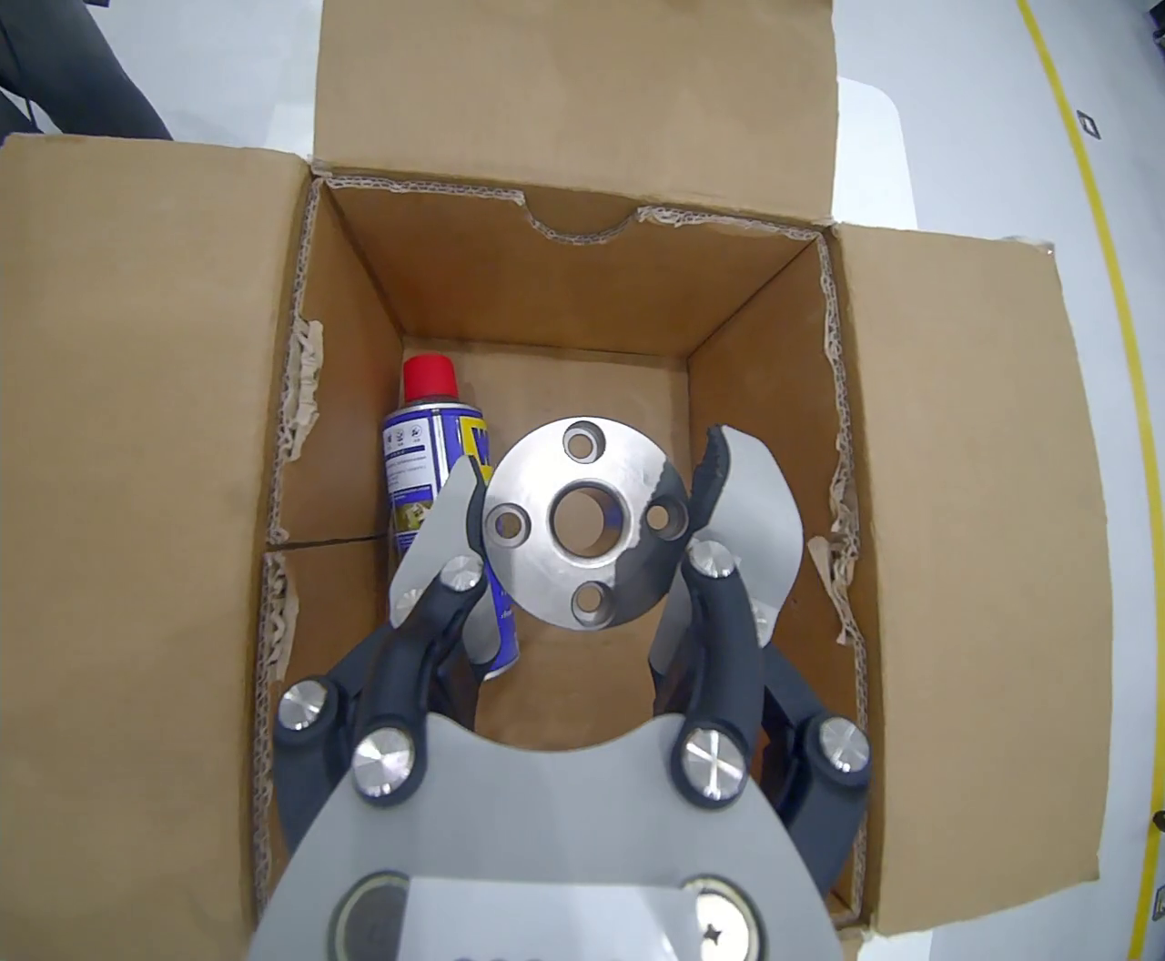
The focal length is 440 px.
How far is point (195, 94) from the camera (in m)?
0.336
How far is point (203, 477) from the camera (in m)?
0.142
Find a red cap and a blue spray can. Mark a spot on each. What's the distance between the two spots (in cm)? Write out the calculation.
Red cap: pixel (430, 375), depth ≈ 26.9 cm
Blue spray can: pixel (434, 429), depth ≈ 24.6 cm
Offset across the image ≈ 3.7 cm
Depth offset = 26.9 − 24.6 = 2.3 cm
Straight-line distance = √(offset across the image² + depth offset²) = √(3.7² + 2.3²) = 4.4 cm
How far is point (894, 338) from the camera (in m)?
0.182
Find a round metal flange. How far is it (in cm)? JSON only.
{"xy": [601, 585], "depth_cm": 10.7}
